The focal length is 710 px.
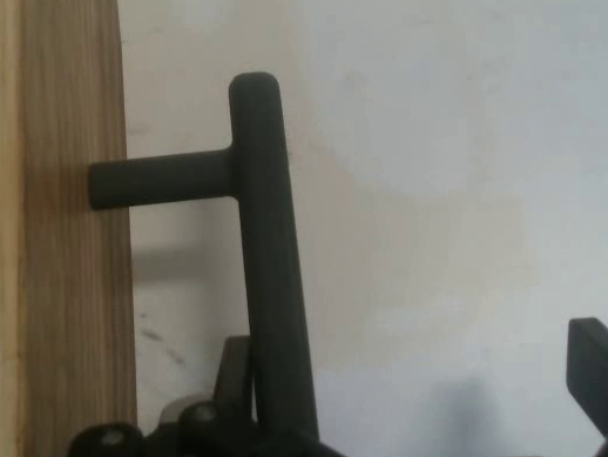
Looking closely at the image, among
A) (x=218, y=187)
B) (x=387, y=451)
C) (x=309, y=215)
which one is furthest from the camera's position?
(x=309, y=215)

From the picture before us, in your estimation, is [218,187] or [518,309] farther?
[518,309]

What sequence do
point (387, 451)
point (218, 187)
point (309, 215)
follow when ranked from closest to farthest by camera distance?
point (218, 187), point (387, 451), point (309, 215)

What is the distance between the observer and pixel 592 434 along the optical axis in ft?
0.81

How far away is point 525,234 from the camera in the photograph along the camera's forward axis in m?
0.27

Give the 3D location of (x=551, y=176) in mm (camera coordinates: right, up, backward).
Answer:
(93, 20, -273)

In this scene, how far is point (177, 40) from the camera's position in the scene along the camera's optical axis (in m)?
0.29

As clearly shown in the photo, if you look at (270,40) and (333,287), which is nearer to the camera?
(333,287)

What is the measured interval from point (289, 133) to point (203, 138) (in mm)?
34

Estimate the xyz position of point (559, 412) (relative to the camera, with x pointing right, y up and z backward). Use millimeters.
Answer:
(87, -63, -249)

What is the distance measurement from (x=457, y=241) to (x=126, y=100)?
140mm

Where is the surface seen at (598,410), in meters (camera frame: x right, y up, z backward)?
(0.066, -0.041, -0.163)

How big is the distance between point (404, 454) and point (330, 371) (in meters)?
0.04

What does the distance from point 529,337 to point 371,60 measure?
0.12 metres

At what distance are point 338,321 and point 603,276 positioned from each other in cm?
9.7

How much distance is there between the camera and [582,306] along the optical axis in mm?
259

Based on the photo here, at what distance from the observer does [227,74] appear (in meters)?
0.28

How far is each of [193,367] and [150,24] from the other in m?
0.14

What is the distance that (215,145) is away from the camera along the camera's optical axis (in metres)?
0.28

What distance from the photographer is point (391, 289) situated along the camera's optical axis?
26.1cm

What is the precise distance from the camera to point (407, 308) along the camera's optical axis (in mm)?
259

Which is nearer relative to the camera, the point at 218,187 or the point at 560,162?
the point at 218,187

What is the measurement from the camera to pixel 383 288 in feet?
0.85
